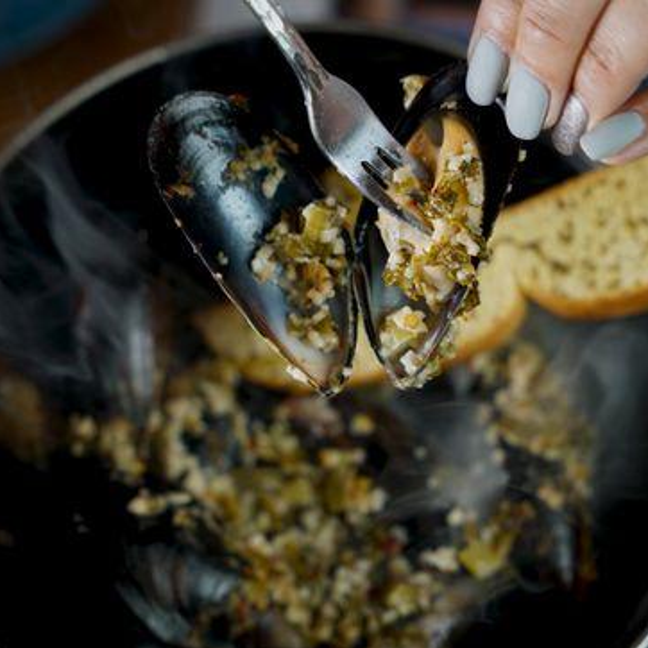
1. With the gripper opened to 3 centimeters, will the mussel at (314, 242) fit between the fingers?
No
